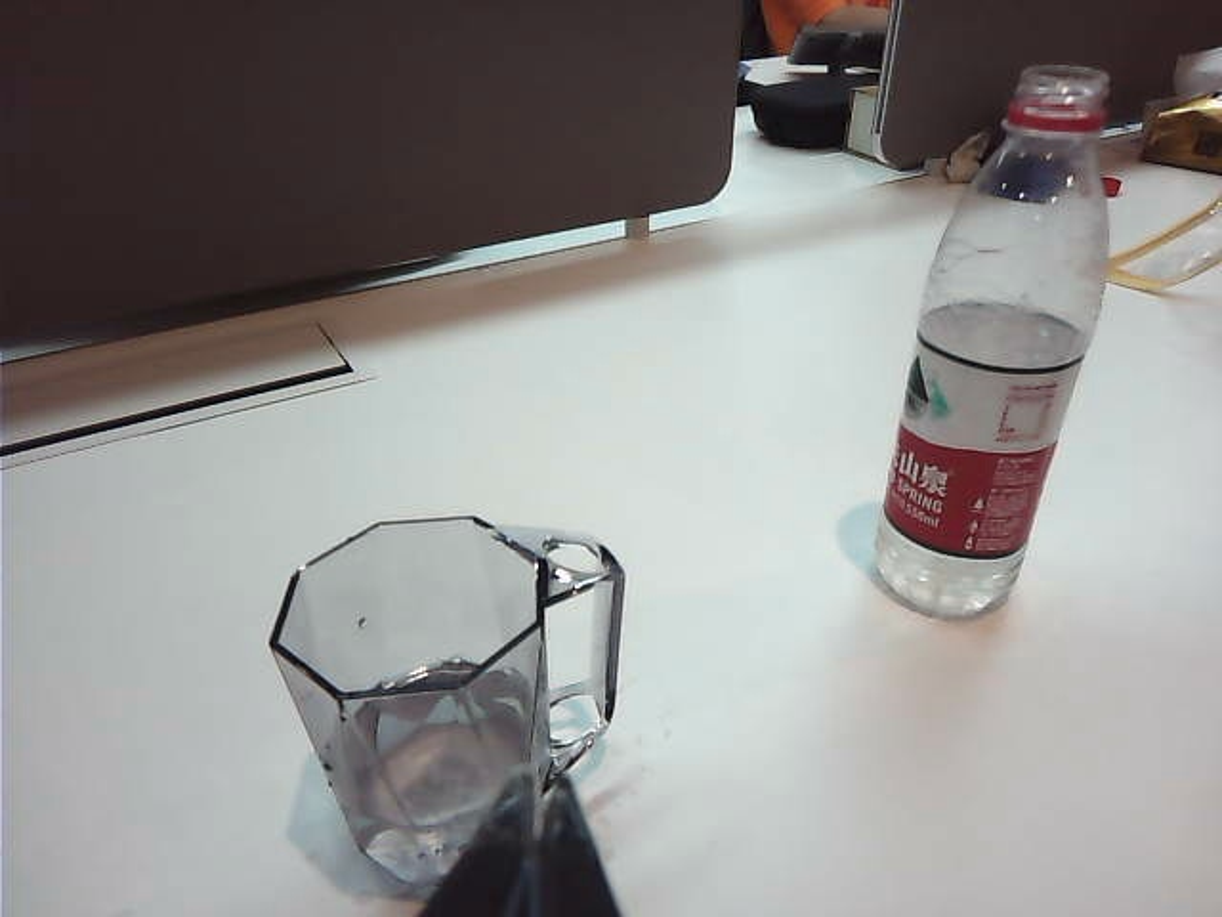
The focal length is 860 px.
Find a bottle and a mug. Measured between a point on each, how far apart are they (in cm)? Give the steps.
Bottle: at (1012, 300), depth ≈ 31.9 cm
Mug: at (409, 648), depth ≈ 31.0 cm
Gap in the image plane ≈ 25.2 cm
Depth gap = 31.9 − 31.0 = 0.9 cm
Total distance = √(gap in the image plane² + depth gap²) = √(25.2² + 0.9²) = 25.2 cm
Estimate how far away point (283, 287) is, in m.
0.702
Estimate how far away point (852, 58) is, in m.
1.322
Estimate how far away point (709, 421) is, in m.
0.543
